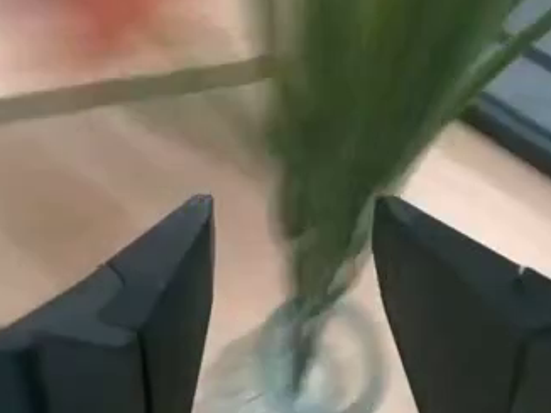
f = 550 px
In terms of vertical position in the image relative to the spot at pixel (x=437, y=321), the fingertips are further up.
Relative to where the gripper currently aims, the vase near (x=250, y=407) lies 0.2 inches to the left and 5.9 inches down.
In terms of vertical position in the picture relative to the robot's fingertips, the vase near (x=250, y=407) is further down.
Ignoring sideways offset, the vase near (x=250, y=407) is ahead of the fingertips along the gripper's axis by 3.8 inches.
